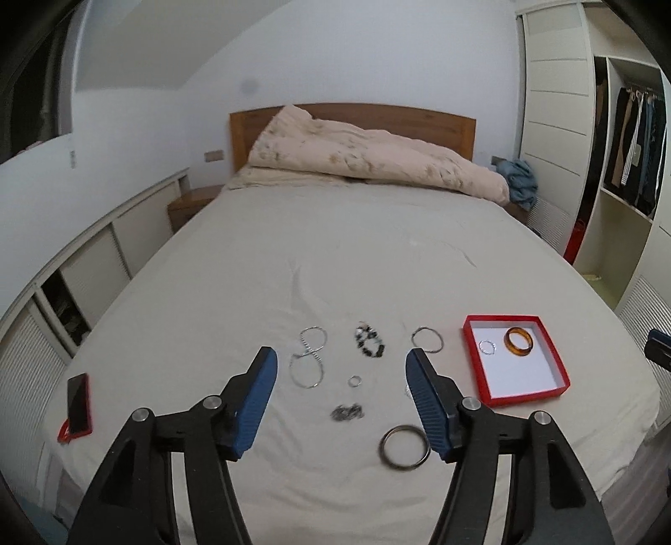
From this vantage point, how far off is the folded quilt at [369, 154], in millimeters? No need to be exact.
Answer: 1315 millimeters
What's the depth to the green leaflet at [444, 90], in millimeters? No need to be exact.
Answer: not in the image
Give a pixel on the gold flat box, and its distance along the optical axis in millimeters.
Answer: not found
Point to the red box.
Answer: [552, 362]
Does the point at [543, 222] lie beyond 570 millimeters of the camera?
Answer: yes
